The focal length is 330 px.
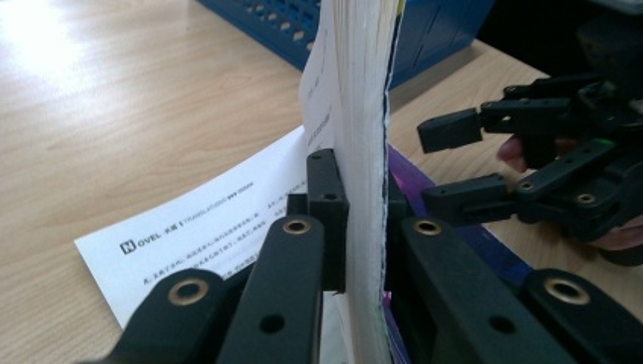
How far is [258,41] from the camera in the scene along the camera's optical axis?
332 mm

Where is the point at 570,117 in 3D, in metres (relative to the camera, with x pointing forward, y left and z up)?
(0.183, -0.140, 0.036)

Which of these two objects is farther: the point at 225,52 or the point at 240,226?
the point at 225,52

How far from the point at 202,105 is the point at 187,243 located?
0.122 metres

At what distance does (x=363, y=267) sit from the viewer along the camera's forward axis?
75mm

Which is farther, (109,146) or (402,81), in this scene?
(402,81)

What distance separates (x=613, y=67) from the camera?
0.148m

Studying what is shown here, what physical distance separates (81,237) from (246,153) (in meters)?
0.107

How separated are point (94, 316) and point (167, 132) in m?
0.126

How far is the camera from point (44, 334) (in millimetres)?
142

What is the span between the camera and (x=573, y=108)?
185mm

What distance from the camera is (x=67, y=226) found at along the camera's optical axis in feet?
0.570

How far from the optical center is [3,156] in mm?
194

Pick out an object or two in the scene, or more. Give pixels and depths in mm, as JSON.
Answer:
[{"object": "pages", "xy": [364, 91], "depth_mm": 72}, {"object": "white printed sheet", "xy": [205, 220], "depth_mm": 188}]

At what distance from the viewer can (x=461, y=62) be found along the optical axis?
0.387 meters

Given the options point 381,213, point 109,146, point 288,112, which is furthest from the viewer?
point 288,112

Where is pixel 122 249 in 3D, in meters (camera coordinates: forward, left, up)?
(0.169, 0.103, -0.035)

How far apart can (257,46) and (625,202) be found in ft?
1.009
